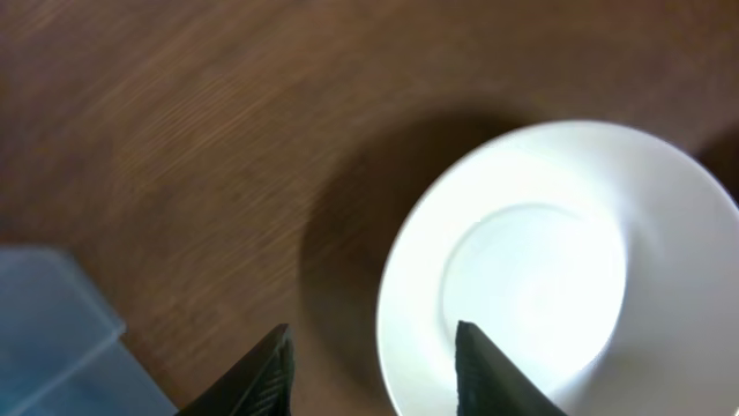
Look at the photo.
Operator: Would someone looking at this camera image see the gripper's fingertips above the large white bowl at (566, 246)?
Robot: no
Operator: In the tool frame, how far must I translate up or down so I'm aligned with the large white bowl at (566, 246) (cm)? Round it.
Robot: down 5 cm
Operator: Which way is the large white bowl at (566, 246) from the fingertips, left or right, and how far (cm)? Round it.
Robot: right 12 cm
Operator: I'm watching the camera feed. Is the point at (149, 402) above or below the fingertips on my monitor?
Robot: below
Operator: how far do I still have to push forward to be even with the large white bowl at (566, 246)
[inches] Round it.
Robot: approximately 5 in
